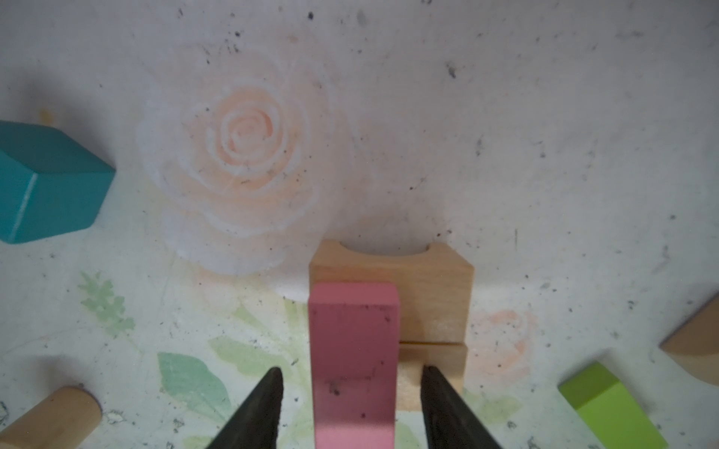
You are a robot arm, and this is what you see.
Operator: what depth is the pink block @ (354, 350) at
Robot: About 8.0 centimetres.
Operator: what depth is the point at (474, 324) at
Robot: About 12.7 centimetres.
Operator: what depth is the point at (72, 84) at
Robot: About 10.5 centimetres.
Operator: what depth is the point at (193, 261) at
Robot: About 12.2 centimetres.
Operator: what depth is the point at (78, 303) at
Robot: About 12.9 centimetres.
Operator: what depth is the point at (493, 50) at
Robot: About 9.8 centimetres.
